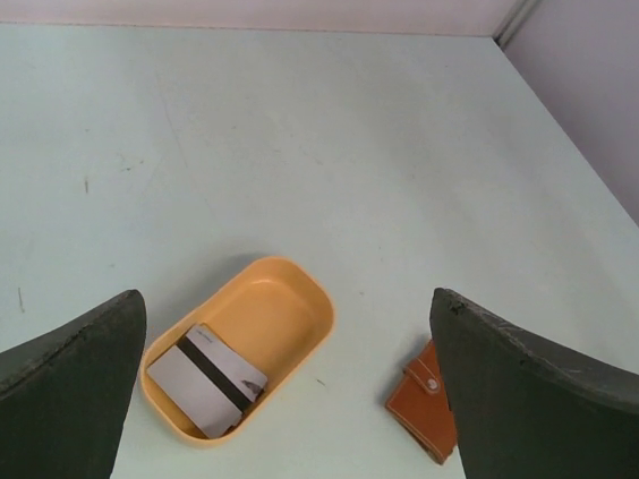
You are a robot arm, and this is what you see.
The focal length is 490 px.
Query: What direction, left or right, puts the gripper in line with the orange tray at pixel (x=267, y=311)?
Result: From the hand's current position, the orange tray is to the left.
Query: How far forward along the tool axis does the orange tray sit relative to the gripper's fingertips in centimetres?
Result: The approach depth from the fingertips to the orange tray is about 17.4 centimetres.
